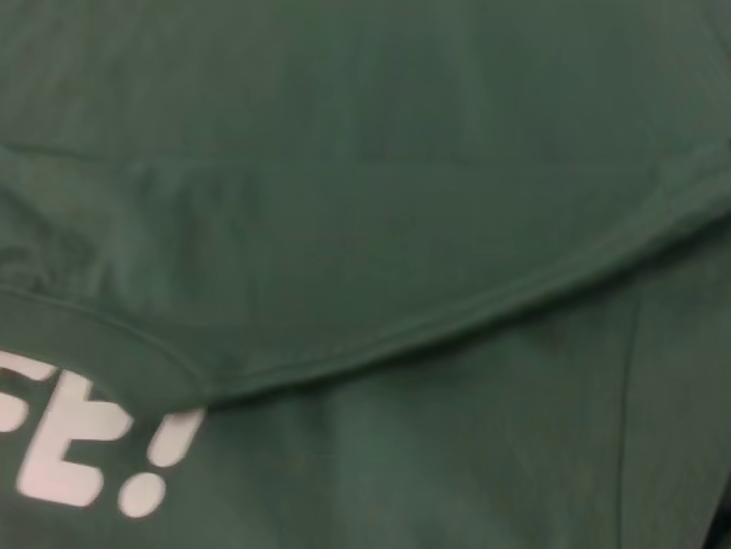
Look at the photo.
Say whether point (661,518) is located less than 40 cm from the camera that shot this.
yes
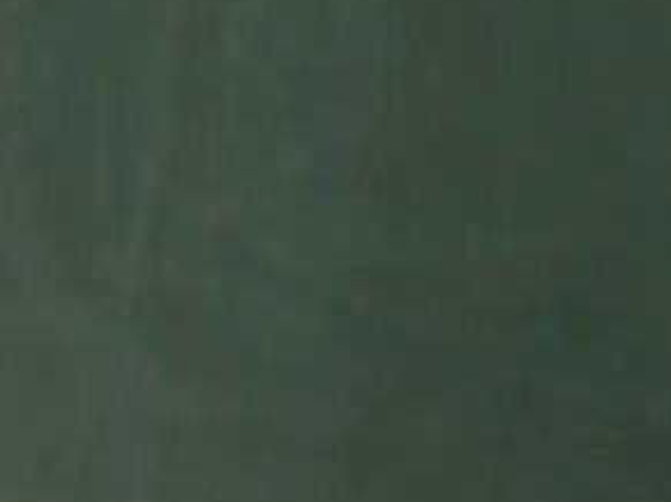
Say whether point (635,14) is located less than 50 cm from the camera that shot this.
yes
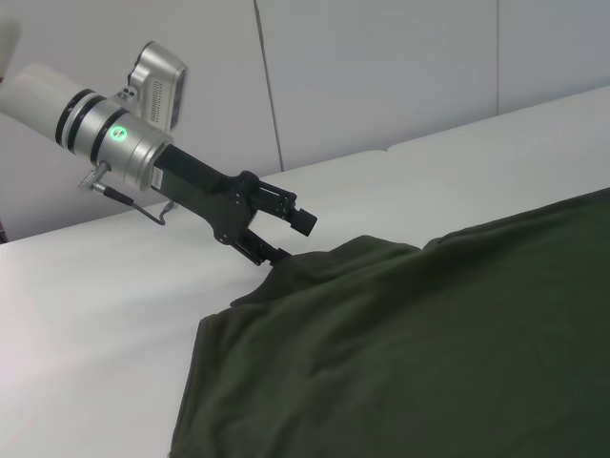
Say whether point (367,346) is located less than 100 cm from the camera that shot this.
yes
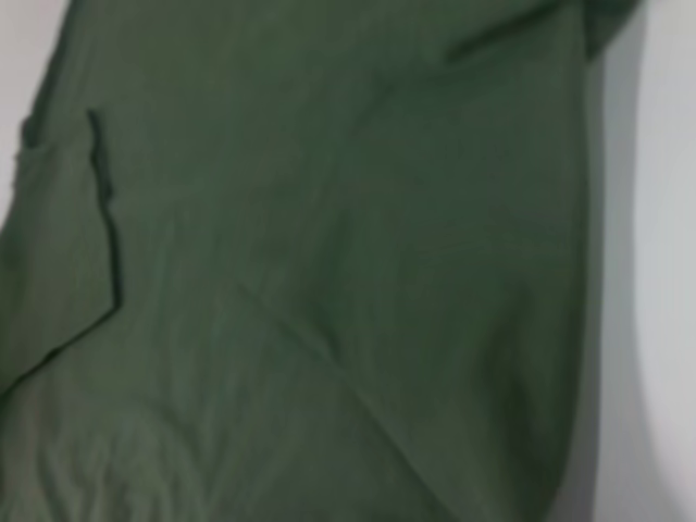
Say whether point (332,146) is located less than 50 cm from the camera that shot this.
yes
